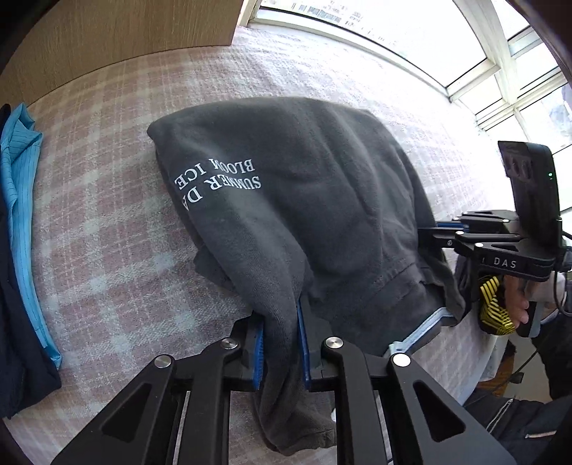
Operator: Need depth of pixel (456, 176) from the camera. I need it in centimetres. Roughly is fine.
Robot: Approx. 36 cm.
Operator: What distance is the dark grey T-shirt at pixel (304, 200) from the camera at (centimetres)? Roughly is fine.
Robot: Approx. 13 cm.
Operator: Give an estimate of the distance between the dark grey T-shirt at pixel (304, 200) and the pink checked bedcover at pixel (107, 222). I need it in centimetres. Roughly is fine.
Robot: Approx. 15 cm.
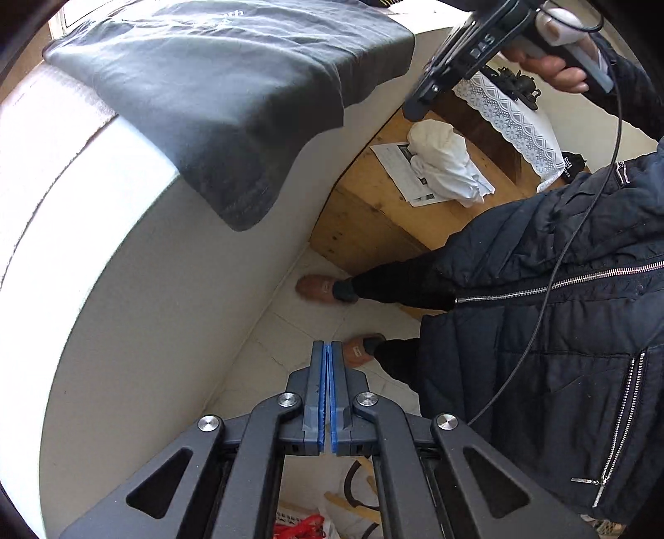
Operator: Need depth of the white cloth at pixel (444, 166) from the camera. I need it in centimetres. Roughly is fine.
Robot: Approx. 68 cm.
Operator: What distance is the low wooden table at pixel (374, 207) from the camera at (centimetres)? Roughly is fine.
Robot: Approx. 66 cm.
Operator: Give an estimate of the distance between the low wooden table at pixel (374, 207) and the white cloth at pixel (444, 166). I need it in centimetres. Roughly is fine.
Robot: Approx. 28 cm.
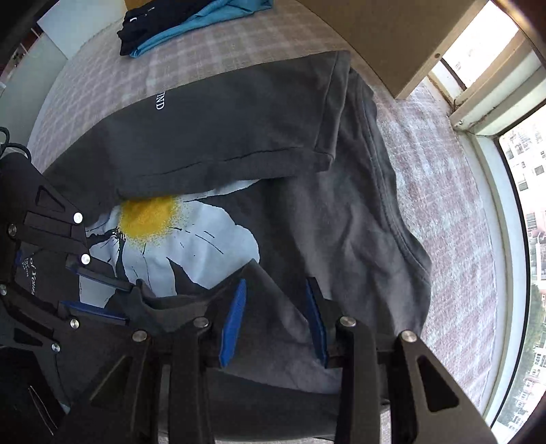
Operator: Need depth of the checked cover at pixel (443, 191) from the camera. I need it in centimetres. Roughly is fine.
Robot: Approx. 15 cm.
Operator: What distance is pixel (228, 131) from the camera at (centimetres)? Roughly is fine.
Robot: Approx. 14 cm.
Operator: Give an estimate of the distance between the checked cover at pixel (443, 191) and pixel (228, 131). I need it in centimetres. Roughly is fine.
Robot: Approx. 20 cm.
